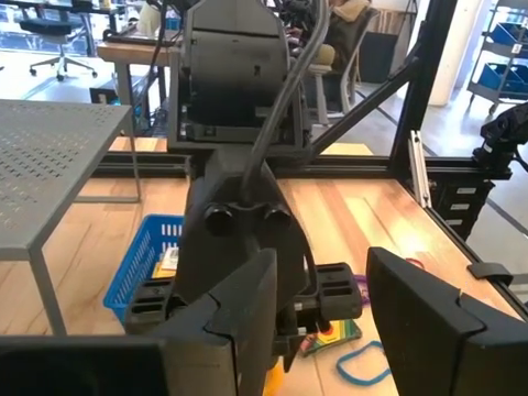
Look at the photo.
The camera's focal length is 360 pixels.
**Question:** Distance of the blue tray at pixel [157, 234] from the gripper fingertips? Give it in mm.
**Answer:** 389

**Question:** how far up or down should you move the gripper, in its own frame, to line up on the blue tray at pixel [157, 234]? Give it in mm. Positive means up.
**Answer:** -139

